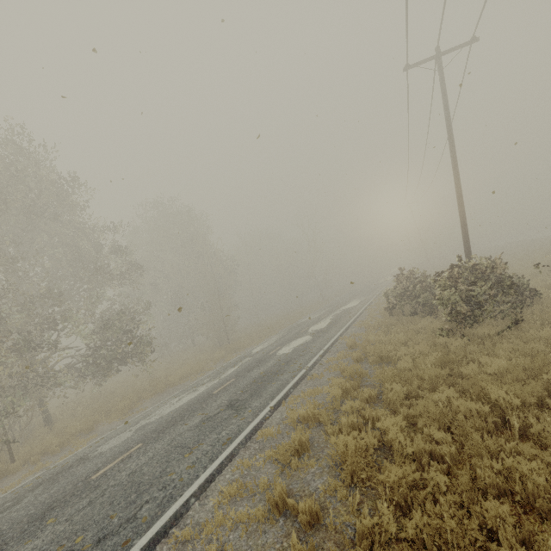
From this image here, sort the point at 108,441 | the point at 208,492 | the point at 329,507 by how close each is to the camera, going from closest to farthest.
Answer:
the point at 329,507 → the point at 208,492 → the point at 108,441

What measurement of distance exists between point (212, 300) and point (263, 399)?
17.7 metres

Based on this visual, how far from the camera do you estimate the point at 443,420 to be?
5613 mm

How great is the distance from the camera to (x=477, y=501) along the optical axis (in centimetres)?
392

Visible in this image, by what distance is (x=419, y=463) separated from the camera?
16.3ft

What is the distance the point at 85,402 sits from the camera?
58.7ft

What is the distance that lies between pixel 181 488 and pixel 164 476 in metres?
0.87

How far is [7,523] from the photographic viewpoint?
642cm

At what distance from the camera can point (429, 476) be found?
4312 mm

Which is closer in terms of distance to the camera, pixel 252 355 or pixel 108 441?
pixel 108 441

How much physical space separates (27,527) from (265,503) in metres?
5.51

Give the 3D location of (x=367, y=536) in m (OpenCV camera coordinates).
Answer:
(1.26, 3.58, 3.77)

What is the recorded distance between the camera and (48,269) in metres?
16.2

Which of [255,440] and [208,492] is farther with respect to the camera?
[255,440]

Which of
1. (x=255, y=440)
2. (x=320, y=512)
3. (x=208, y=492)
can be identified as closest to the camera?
(x=320, y=512)

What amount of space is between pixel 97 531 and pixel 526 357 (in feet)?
33.3

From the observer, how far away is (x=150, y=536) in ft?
15.8

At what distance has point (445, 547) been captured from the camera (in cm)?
309

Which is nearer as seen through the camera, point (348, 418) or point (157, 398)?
point (348, 418)

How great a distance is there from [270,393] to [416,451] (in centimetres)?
573

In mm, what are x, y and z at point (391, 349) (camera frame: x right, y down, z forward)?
(4377, 2815, 10414)
